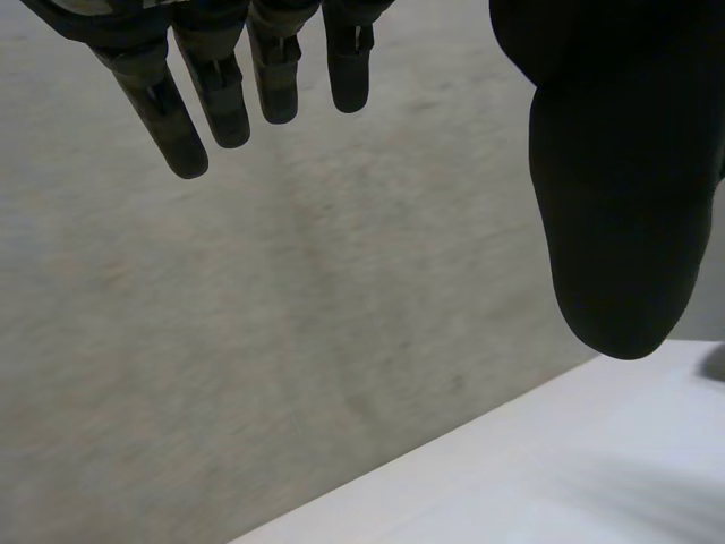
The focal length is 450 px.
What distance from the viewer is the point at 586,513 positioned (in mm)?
454

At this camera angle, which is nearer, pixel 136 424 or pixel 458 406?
pixel 136 424

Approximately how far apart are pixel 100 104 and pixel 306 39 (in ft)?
1.111

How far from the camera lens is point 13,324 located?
1.816ft

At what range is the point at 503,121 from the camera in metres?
0.889

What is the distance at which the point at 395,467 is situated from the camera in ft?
2.292

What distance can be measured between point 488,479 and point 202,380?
414 millimetres

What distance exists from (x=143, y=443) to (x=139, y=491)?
0.062 meters

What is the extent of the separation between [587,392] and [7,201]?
905 millimetres

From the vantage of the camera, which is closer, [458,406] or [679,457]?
[679,457]

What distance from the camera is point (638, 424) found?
595mm

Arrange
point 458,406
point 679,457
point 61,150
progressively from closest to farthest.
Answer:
1. point 679,457
2. point 61,150
3. point 458,406

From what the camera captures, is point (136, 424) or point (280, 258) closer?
point (136, 424)

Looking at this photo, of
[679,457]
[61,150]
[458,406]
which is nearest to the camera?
[679,457]

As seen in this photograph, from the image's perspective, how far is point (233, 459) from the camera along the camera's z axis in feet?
2.090

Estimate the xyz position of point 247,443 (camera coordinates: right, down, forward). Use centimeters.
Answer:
(-16.9, 24.5, 64.6)

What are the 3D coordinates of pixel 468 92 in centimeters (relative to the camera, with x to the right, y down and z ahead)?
(20.4, -35.7, 86.1)

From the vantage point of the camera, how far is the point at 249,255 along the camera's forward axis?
2.213 ft

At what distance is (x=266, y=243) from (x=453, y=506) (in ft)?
1.463

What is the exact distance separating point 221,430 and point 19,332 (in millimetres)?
285

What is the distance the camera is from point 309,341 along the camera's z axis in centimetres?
69.7

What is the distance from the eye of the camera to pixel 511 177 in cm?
88.5

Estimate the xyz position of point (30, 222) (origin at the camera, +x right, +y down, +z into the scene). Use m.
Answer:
(-0.432, -0.069, 0.570)
